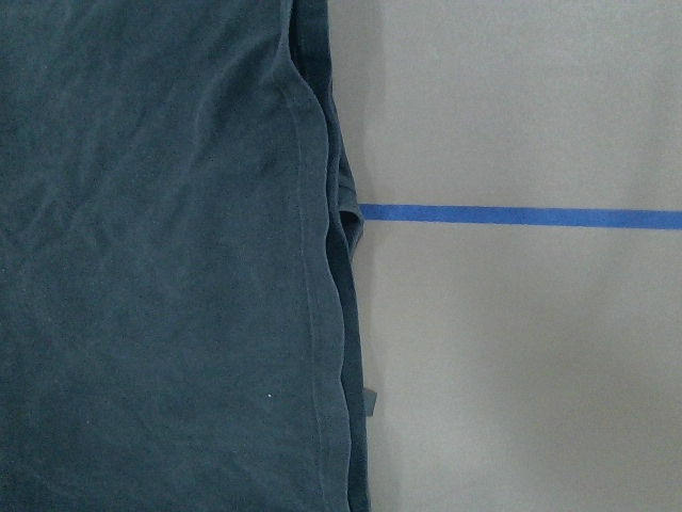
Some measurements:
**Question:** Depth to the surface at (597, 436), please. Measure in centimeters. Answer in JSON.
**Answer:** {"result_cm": 28.3}

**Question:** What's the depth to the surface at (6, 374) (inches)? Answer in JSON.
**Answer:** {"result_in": 15.2}

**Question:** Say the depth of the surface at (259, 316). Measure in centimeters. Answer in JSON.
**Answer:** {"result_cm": 32.0}

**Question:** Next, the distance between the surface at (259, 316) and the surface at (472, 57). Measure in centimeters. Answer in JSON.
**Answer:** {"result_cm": 20.0}

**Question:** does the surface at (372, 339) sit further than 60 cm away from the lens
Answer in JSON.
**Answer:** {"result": false}

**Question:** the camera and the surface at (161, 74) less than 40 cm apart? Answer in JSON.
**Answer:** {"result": true}

